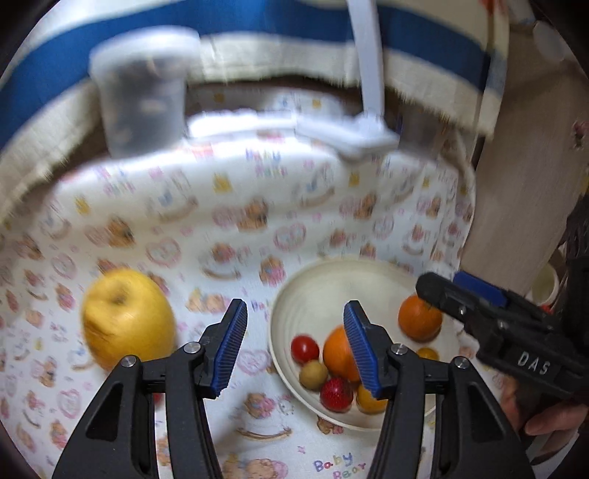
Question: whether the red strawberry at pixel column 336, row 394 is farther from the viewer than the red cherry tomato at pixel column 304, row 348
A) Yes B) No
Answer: B

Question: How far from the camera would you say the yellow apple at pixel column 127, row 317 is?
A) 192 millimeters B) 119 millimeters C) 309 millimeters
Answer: B

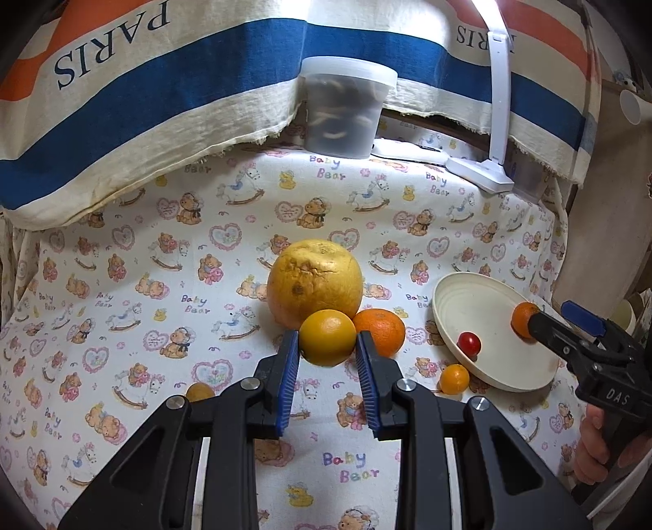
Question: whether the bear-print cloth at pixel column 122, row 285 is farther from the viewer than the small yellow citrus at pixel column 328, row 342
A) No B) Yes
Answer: B

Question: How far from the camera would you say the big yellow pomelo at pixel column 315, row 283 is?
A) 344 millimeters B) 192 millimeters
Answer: B

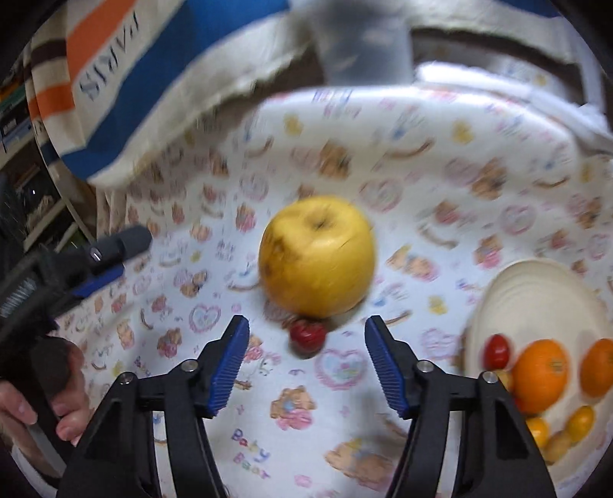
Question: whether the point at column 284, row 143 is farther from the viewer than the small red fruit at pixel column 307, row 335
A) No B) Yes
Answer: B

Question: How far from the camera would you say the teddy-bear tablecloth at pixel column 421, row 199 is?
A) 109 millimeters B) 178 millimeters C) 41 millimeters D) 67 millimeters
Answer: B

